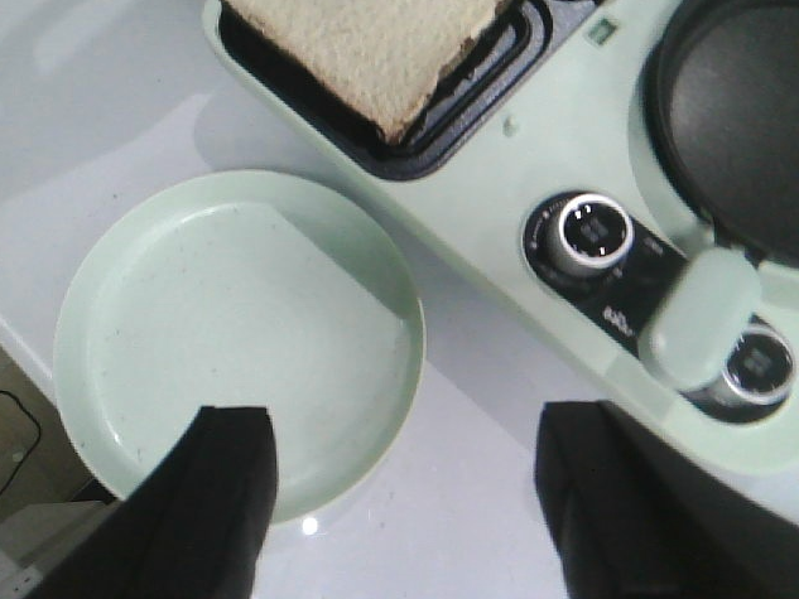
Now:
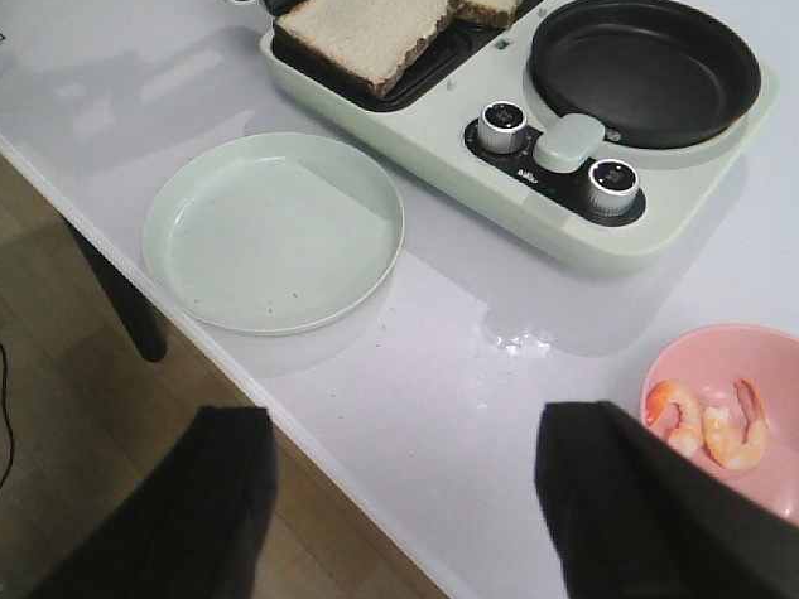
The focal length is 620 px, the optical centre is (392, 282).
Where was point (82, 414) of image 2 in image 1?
hidden
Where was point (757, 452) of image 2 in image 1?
out of view
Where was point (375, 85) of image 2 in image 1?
[388, 133]
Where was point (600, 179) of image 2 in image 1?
[735, 370]
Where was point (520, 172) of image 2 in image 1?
[607, 312]
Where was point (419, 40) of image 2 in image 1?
[464, 43]
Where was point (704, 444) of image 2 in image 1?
out of view
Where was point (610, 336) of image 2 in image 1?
hidden
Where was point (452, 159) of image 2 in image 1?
[504, 281]
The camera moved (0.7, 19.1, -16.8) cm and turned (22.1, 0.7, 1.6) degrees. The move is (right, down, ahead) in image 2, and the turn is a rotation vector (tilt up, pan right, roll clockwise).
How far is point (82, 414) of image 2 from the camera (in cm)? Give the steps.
In image 1: hidden, so can't triangulate
Depth by eye ≈ 122.5 cm
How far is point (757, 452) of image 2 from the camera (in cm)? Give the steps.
In image 1: out of view, so can't triangulate
Depth by eye ≈ 36.4 cm
